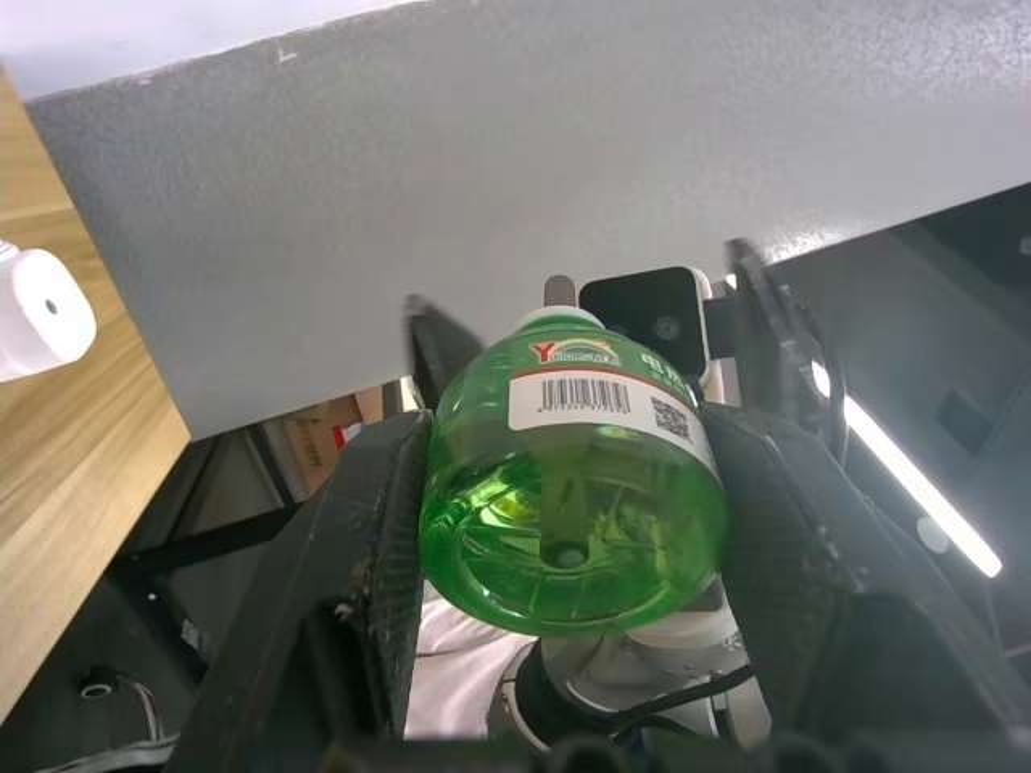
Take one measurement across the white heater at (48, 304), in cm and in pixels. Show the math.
Actual span ~ 6.0 cm
Opposite edges: (48, 252), (48, 369)
Span in pixels = 369 - 252 = 117 px
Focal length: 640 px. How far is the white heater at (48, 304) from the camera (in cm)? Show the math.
Distance = focal length * actual span / span in pixels = 640 * 6.0 / 117 = 32.8 cm
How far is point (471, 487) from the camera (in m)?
0.078
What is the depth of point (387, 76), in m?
0.647
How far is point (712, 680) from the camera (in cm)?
24.1
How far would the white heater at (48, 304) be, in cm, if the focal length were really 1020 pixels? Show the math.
Distance = focal length * actual span / span in pixels = 1020 * 6.0 / 117 = 52.3 cm
